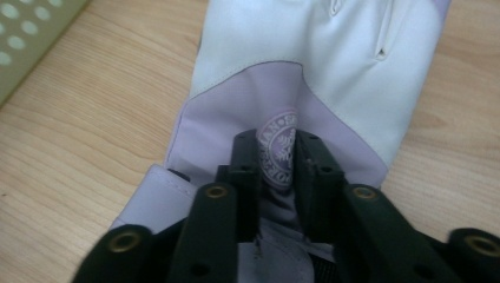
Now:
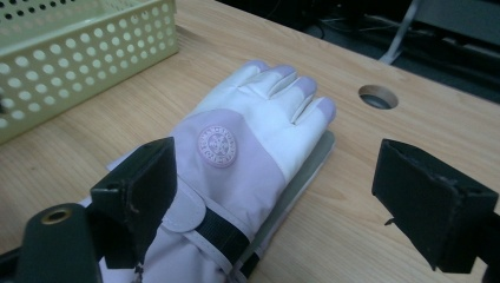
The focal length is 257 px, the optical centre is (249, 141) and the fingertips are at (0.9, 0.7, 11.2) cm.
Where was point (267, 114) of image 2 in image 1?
[333, 49]
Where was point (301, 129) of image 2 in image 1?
[397, 59]
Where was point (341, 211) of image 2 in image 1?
[443, 144]
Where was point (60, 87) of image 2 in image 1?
out of view
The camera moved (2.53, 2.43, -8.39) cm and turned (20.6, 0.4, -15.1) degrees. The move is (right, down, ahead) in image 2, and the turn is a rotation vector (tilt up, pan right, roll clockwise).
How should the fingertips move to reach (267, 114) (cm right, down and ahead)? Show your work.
In image 1: (333, 49)
Lens distortion: small
With the camera's turn undone = (333, 49) rotated by (-20.6, -0.4, 15.1) degrees = (336, 167)
Shift in x = 336 − 267 = 69 px
Pixels from centre = 336 − 249 = 87 px
Depth = (focal length × move right − pixels from centre × move ahead) / shift = (257 × 2.53 − 87 × (-8.39)) / 69 = (650.21 − (-729.93)) / 69 = 1380.14 / 69 = 20.0 cm
Right of the camera = (x − centre x) × depth / focal length = (267 − 249) × 20.0 / 257 = 1.4 cm
Down from the camera = (y − centre y) × depth / focal length = (114 − 141) × 20.0 / 257 = -2.1 cm
Offset = (right, down, depth) − fingertips = (1.4, -2.1, 20.0) − (0.9, 0.7, 11.2) = (0.5, -2.8, 8.8) cm
If I closed now, would that point be between the fingertips? no
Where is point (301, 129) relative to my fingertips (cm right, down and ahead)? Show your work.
In image 1: (397, 59)
Lens distortion: small
With the camera's turn undone = (397, 59) rotated by (-20.6, -0.4, 15.1) degrees = (395, 193)
Shift in x = 395 − 301 = 94 px
Pixels from centre = 395 − 249 = 146 px
Depth = (focal length × move right − pixels from centre × move ahead) / shift = (257 × 2.53 − 146 × (-8.39)) / 94 = (650.21 − (-1224.94)) / 94 = 1875.15 / 94 = 19.9 cm
Right of the camera = (x − centre x) × depth / focal length = (301 − 249) × 19.9 / 257 = 4.0 cm
Down from the camera = (y − centre y) × depth / focal length = (129 − 141) × 19.9 / 257 = -0.9 cm
Offset = (right, down, depth) − fingertips = (4.0, -0.9, 19.9) − (0.9, 0.7, 11.2) = (3.1, -1.6, 8.7) cm
If I closed now, would that point be between the fingertips? no
